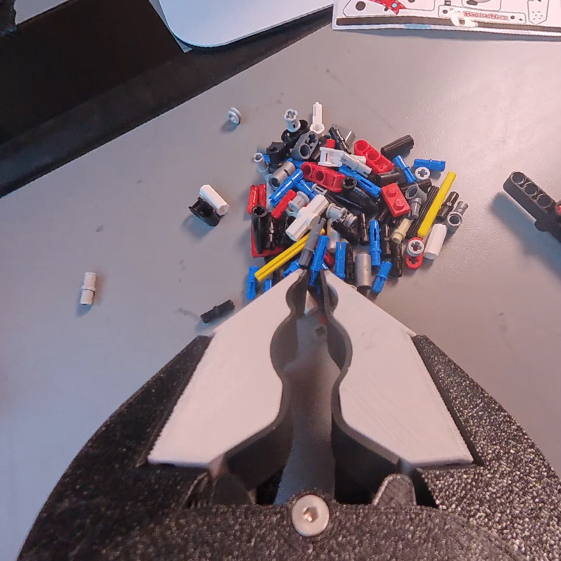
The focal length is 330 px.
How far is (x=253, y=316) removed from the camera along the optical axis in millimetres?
106

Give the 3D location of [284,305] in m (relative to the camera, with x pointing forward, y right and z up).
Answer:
(0.111, 0.002, -0.009)

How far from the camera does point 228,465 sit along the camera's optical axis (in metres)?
0.062

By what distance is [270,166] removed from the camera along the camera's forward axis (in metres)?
0.173

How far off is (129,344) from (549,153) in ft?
0.761

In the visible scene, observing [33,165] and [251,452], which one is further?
[33,165]

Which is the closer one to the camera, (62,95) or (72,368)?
(72,368)

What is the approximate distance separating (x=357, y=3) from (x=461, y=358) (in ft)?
0.702

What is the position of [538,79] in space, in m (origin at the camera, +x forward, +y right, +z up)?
(0.175, 0.144, 0.110)

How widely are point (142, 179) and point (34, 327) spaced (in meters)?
0.092

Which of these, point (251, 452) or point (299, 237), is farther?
point (299, 237)

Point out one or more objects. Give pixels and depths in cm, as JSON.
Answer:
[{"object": "grey table", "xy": [57, 363], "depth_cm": 16.5}]

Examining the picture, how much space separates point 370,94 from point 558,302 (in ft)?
0.483

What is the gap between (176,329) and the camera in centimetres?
16.1

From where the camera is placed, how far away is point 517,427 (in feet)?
0.203

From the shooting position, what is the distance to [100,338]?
16.6 centimetres

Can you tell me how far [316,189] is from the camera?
0.167 meters

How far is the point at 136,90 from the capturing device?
21.5cm
